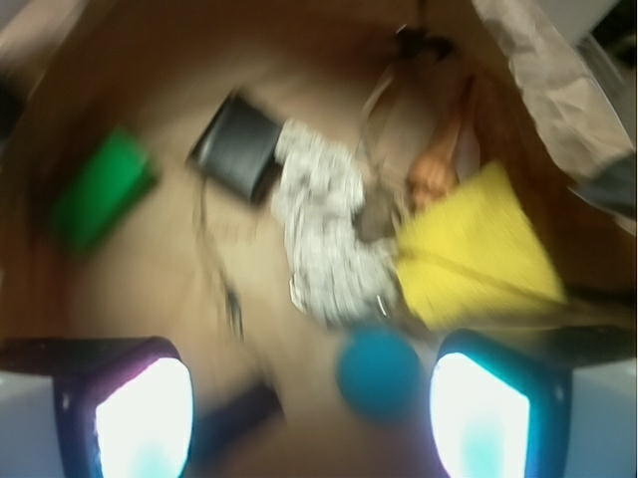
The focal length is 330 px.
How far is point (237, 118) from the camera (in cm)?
18.3
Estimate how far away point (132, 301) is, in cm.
18.8
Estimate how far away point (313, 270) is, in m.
0.155
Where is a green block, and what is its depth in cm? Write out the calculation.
Position in the image: (100, 189)
Edges: (79, 173), (125, 214)
Apparent size = √((125 − 79)² + (214 − 173)²) = 62 px
True size ≈ 3.6 cm
Depth = focal length × true size ÷ apparent size = 330 × 3.6 ÷ 62 = 19.2 cm
